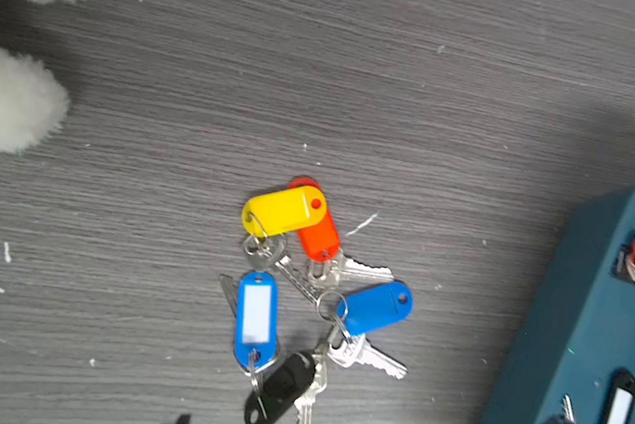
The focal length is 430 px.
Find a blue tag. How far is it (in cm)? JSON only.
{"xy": [376, 307], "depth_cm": 26.0}
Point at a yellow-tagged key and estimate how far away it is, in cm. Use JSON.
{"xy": [287, 211], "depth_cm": 24.8}
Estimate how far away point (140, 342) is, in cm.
23.1
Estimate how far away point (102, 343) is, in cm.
22.7
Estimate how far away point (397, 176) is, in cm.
27.6
